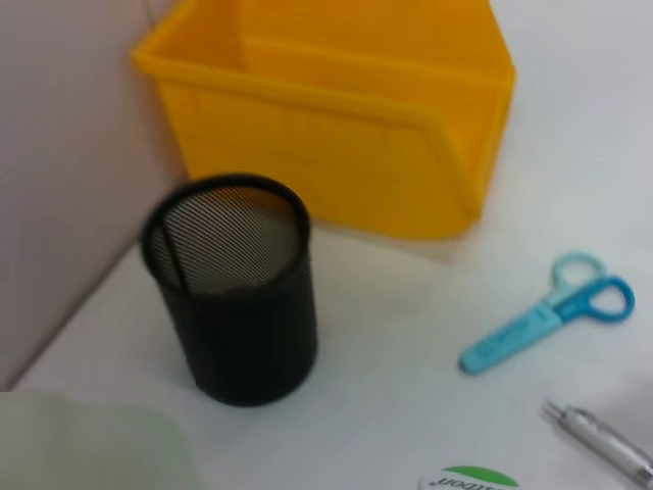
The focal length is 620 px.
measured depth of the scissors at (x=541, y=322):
37.6 centimeters
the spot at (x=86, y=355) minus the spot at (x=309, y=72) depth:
-11.1 centimeters
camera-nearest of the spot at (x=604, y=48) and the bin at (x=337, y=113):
the bin at (x=337, y=113)
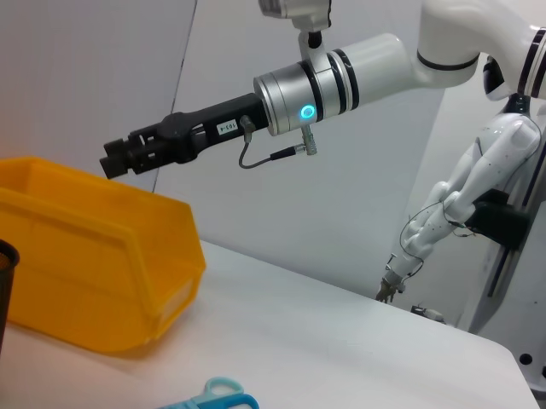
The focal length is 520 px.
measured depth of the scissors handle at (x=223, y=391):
44.7 centimeters
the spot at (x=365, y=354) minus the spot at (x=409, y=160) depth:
-17.9 centimeters
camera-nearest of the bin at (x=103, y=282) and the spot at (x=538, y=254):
the bin at (x=103, y=282)
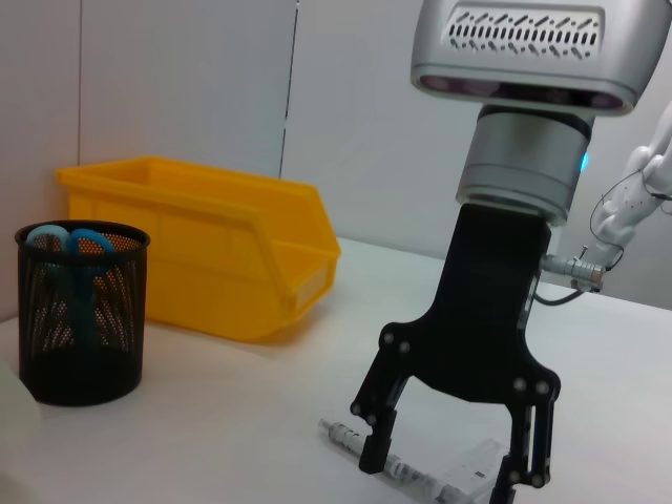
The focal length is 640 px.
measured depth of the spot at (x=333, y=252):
61.9 centimeters
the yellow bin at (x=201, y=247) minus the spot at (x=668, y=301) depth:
-186.8 centimeters
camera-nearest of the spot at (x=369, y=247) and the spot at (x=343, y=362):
the spot at (x=343, y=362)
